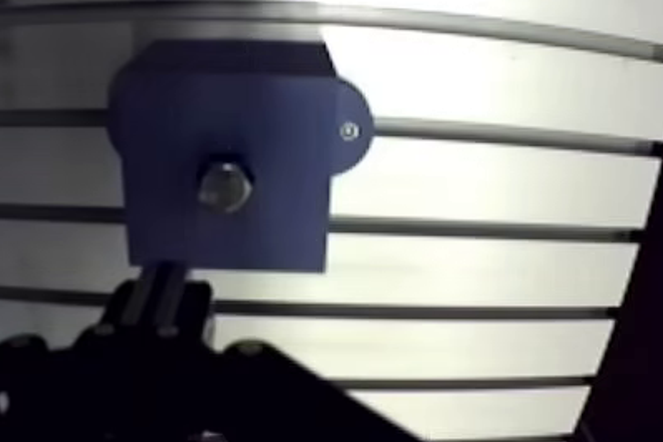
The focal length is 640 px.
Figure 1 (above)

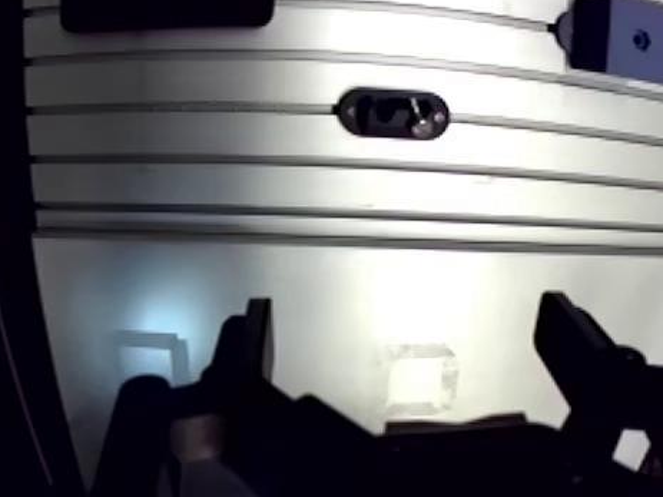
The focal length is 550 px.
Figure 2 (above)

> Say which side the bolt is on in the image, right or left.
right
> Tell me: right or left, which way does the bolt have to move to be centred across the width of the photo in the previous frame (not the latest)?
right
